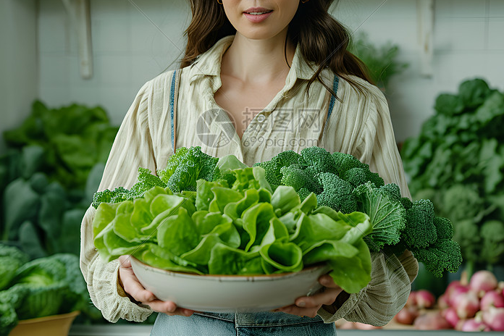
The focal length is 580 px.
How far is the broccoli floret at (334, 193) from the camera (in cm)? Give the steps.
Edges: (336, 175), (336, 211)
Physical span ~ 3.9 cm
Span in the image = 211 - 175 = 36 px
Depth = focal length * physical span / span in the image = 580 * 3.9 / 36 = 62.8 cm
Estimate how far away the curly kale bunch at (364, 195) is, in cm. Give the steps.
Edges: (276, 156), (461, 262)
Physical span ~ 24.6 cm
Span in the image = sqrt((461 - 276)**2 + (262 - 156)**2) = 213 px
Depth = focal length * physical span / span in the image = 580 * 24.6 / 213 = 67.0 cm
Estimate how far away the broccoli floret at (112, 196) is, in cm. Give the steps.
Edges: (91, 204), (130, 193)
Physical span ~ 4.8 cm
Span in the image = sqrt((130 - 91)**2 + (204 - 193)**2) = 41 px
Depth = focal length * physical span / span in the image = 580 * 4.8 / 41 = 67.9 cm
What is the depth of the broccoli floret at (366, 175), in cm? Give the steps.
Edges: (344, 178), (383, 179)
Physical span ~ 4.5 cm
Span in the image = sqrt((383 - 344)**2 + (179 - 178)**2) = 39 px
Depth = focal length * physical span / span in the image = 580 * 4.5 / 39 = 66.9 cm
